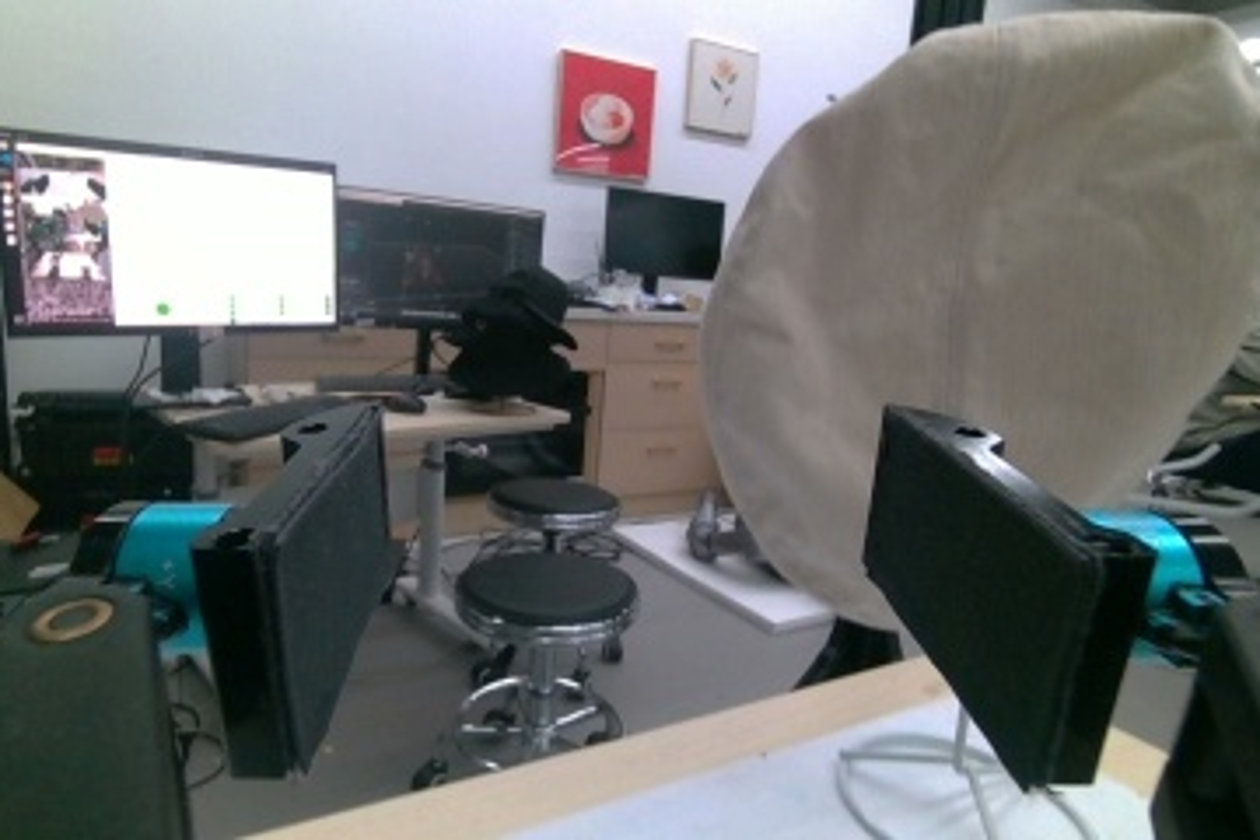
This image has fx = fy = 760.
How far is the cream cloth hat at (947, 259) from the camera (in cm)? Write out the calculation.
True span ~ 19.2 cm
Edges: (838, 103), (1115, 498)
Span in the image = sqrt((1115 - 838)**2 + (498 - 103)**2) = 482 px
Distance from the camera = focal length * true span / span in the image = 760 * 19.2 / 482 = 30.3 cm
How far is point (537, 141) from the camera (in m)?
3.221
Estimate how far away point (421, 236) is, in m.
1.855
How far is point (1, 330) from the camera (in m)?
2.466
